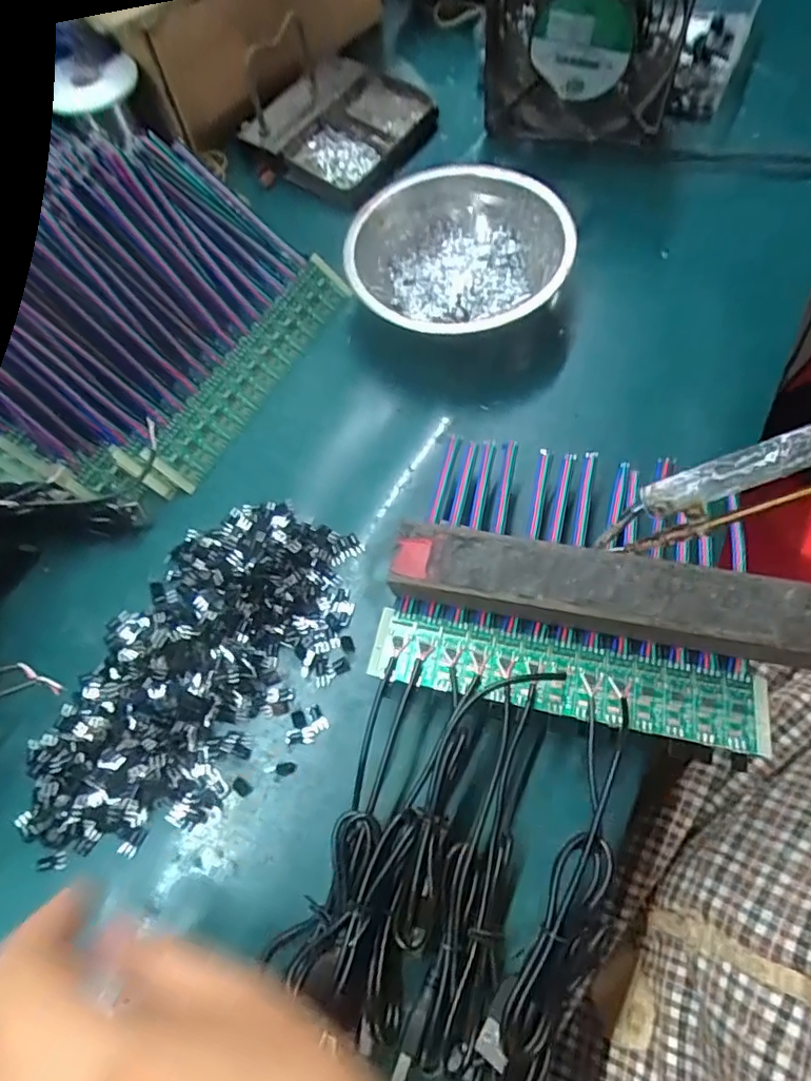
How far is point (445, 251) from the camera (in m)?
0.343
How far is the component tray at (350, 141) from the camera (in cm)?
44.1
